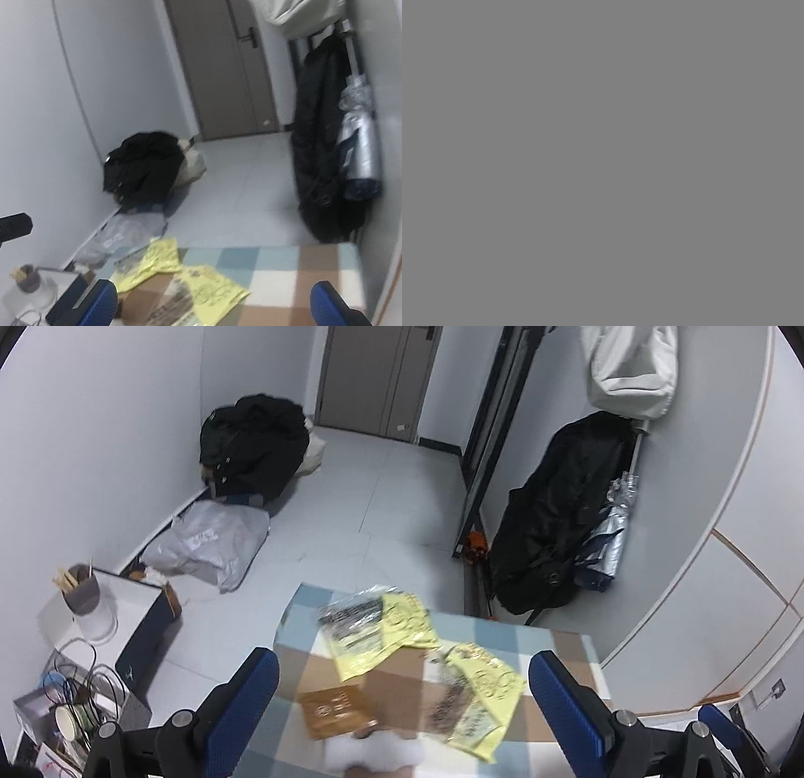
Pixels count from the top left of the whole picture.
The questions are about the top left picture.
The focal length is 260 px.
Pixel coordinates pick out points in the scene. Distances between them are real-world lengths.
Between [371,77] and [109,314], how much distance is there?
1.599 feet

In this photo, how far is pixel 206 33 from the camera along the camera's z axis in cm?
229.6

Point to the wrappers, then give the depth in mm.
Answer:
(151,261), 383 mm

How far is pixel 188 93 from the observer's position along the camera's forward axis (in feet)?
8.480

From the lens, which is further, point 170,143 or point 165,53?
point 165,53

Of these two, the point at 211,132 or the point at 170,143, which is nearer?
the point at 170,143

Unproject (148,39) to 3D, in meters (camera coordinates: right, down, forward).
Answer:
(-0.476, -1.136, 2.091)

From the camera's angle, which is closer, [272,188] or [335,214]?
[335,214]

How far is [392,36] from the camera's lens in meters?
0.230

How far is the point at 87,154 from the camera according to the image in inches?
53.33

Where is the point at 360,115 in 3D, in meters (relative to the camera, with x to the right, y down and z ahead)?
(0.272, -0.095, 0.375)

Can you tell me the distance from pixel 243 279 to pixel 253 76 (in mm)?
2274

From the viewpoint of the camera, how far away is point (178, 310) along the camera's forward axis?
0.301m

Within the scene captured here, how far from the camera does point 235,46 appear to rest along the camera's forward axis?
7.418ft

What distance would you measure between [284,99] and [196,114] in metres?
0.911

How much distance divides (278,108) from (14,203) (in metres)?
2.249

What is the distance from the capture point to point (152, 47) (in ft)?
7.034

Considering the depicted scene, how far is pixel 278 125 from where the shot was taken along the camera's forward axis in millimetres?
2428
